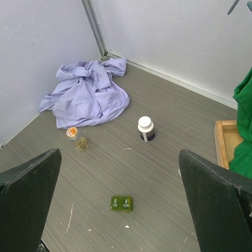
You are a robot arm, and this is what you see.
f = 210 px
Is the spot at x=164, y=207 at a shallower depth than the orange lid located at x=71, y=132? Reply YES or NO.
YES
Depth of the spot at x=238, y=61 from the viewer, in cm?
60.6 centimeters
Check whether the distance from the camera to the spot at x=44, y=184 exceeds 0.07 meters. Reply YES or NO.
YES
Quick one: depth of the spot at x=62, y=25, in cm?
82.8 centimeters
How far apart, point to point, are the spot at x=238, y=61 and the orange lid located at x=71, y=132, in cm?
56.3 centimeters
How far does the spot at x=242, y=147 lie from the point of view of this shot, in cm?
59.5 centimeters
